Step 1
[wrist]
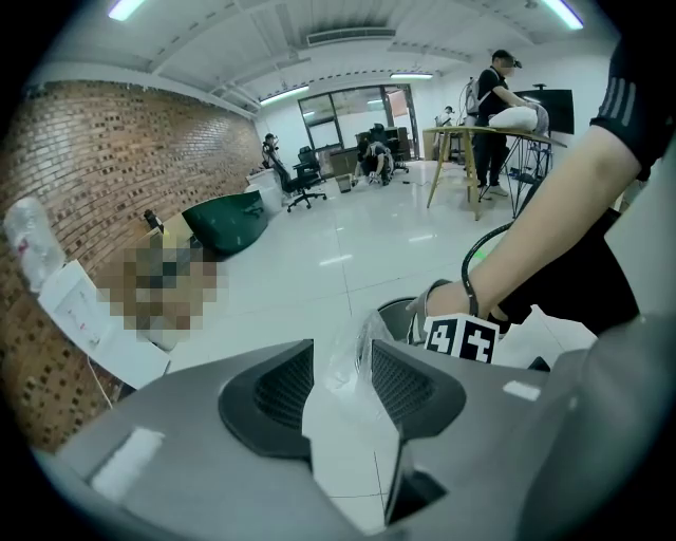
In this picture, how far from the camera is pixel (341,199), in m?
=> around 2.26 meters
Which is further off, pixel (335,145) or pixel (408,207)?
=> pixel (335,145)
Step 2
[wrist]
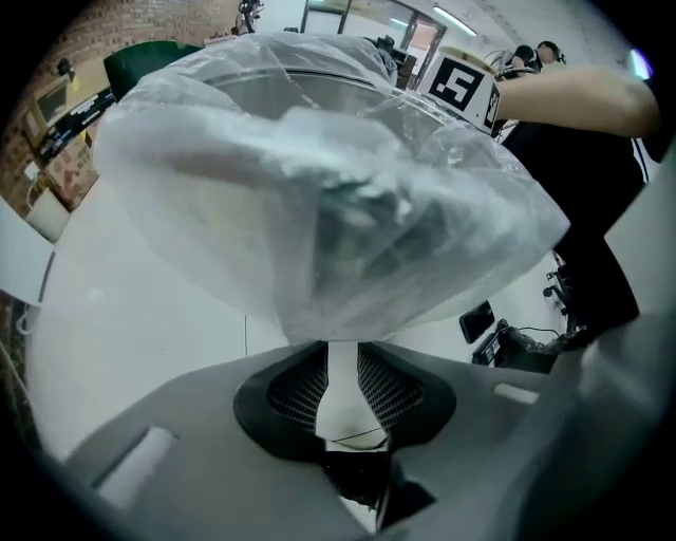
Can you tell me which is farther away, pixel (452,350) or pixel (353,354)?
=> pixel (452,350)
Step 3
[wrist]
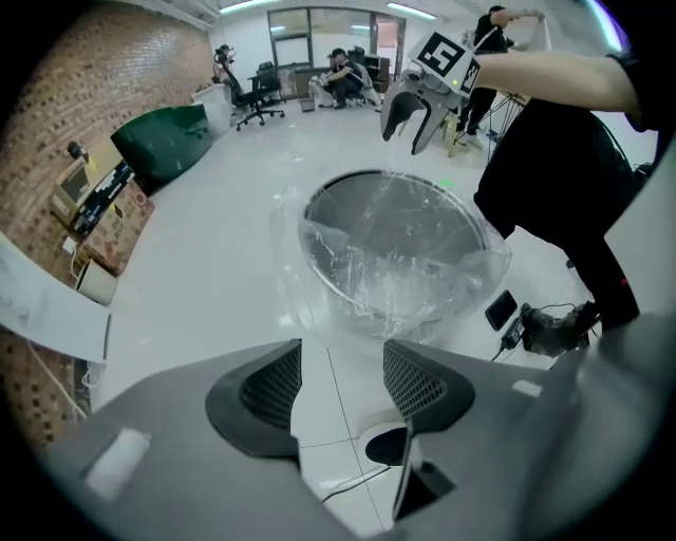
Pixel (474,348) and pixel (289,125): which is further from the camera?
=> pixel (289,125)
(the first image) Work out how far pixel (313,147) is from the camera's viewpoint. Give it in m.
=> around 3.81 meters
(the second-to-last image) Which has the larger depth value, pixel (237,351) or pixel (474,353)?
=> pixel (474,353)
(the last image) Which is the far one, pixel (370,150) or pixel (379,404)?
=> pixel (370,150)
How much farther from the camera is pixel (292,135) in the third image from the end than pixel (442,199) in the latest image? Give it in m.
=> 3.34 meters
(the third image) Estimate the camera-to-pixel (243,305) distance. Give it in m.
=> around 0.44 meters
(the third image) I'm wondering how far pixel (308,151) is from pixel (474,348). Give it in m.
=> around 1.32 meters
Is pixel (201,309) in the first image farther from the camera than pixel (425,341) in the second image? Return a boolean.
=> true
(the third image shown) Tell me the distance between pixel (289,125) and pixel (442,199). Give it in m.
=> around 1.98 meters
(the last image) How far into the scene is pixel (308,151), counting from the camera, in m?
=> around 0.94 meters
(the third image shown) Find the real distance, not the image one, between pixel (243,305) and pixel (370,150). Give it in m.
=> around 1.16 meters
